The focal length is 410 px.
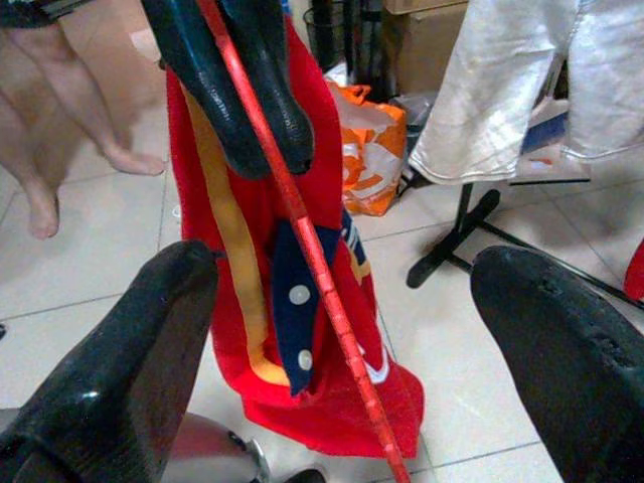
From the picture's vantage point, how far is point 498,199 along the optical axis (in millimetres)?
1028

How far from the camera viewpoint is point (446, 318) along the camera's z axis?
2.837 feet

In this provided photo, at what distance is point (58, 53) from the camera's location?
1.14 meters

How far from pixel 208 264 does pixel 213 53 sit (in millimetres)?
58

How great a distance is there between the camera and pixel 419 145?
653 mm

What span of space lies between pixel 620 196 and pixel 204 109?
3.840ft

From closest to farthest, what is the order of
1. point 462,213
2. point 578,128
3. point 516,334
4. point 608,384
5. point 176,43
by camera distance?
point 608,384 → point 516,334 → point 176,43 → point 578,128 → point 462,213

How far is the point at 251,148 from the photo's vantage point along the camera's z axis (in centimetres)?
11.2

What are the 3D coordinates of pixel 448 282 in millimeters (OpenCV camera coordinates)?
(295, 98, 915)

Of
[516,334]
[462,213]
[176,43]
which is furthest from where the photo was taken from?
[462,213]

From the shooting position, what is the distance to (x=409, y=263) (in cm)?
96.2

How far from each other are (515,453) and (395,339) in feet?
0.94

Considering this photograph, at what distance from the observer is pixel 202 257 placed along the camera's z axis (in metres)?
0.09

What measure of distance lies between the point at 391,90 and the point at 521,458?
0.95 m

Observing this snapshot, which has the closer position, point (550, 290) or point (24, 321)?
point (550, 290)

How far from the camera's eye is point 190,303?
0.263 ft

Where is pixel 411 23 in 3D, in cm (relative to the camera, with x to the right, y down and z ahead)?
(22.8, -53.1, 98.2)

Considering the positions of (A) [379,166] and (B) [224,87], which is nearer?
(B) [224,87]

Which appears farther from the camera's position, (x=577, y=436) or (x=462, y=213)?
(x=462, y=213)

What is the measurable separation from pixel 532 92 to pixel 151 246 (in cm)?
100.2

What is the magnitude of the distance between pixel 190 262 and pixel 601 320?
3.02 inches

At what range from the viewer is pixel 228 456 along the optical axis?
41.3 cm

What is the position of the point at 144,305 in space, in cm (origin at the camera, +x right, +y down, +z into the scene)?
(-3.0, 1.1, 6.9)
